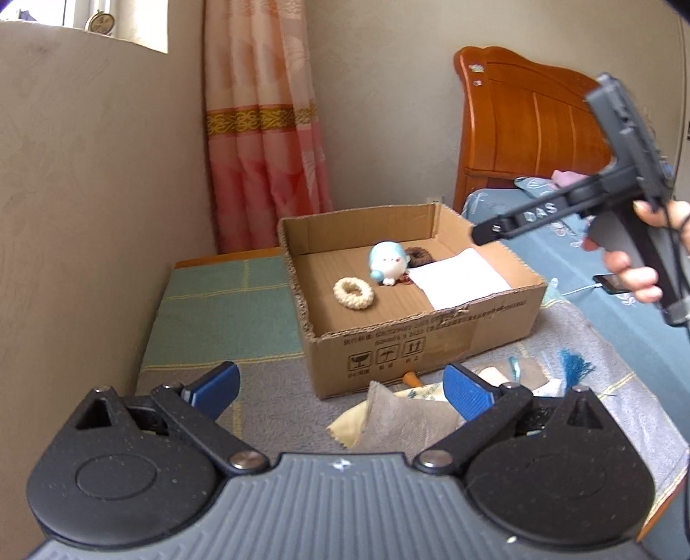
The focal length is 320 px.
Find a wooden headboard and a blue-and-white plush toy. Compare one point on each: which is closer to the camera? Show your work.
Wooden headboard: at (528, 121), depth ≈ 104.3 cm
Blue-and-white plush toy: at (389, 259), depth ≈ 36.9 cm
Depths: 36.9 < 104.3
Closer to the camera: blue-and-white plush toy
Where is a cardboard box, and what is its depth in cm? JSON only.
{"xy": [399, 335], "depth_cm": 24.7}
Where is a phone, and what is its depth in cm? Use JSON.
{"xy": [612, 284], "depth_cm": 59.9}
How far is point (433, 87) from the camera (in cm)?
107.4
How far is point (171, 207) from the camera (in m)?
0.48
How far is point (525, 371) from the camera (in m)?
0.27
